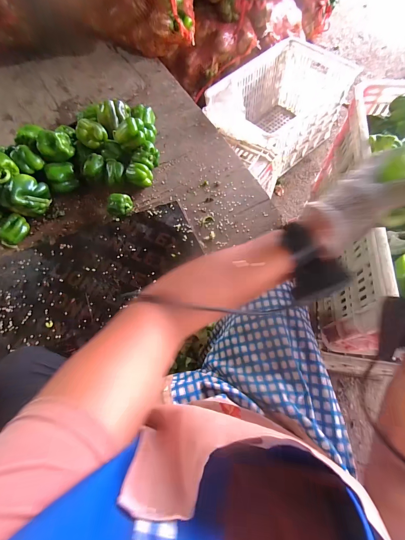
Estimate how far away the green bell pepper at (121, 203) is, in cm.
66.7
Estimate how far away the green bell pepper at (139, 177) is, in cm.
70.7
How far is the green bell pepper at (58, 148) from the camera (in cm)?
67.8
